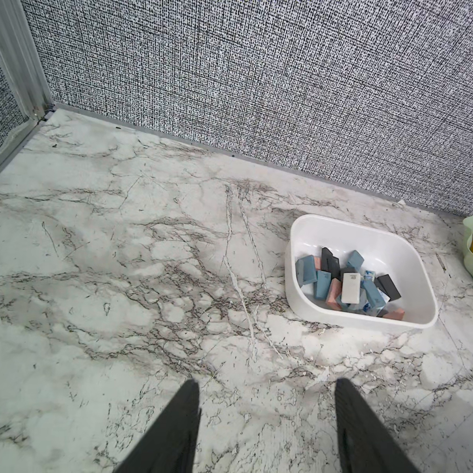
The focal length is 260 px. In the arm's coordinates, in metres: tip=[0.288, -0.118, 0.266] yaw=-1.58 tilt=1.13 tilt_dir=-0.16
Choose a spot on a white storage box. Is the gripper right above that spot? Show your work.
White storage box: pixel (347, 233)
Spot straight below the gripper: (192, 431)
Error right in the image ≈ 0.224 m
Error up in the image ≈ 0.271 m
Image right, in the arm's axes = (cos(yaw), sin(yaw)) = (cos(-1.58), sin(-1.58)) = (-0.009, -1.000)
Image up, in the arm's axes = (-sin(yaw), cos(yaw)) = (1.000, -0.009)
Move = error right × image right + error up × image up = 0.224 × (-0.009, -1.000) + 0.271 × (1.000, -0.009) = (0.269, -0.226) m
Target = tip + move = (0.288, -0.118) + (0.269, -0.226) = (0.557, -0.344) m
Distance to move = √(0.269² + (-0.226)²) = 0.351 m
Lined up (within 0.02 m)? 0.351 ≥ 0.02, so no
